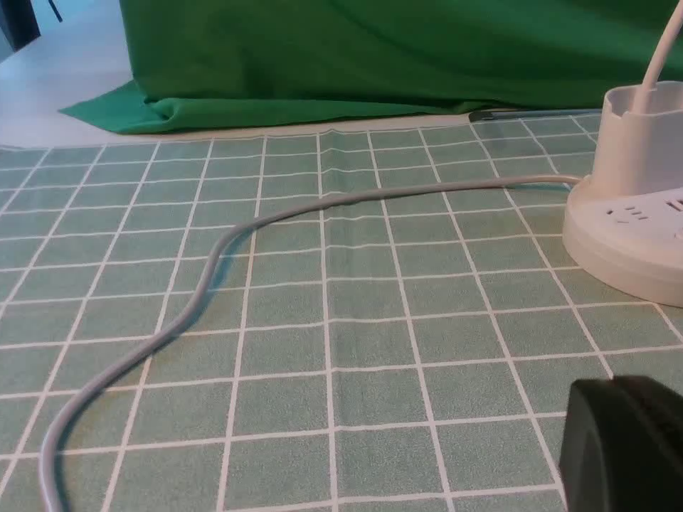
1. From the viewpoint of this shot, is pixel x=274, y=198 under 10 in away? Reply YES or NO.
NO
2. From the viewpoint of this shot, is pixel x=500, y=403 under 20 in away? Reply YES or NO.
YES
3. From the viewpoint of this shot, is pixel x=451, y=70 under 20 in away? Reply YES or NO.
NO
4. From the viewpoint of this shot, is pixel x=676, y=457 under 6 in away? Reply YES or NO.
YES
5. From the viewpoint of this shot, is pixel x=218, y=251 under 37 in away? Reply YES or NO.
YES
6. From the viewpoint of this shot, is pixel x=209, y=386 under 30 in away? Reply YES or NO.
YES
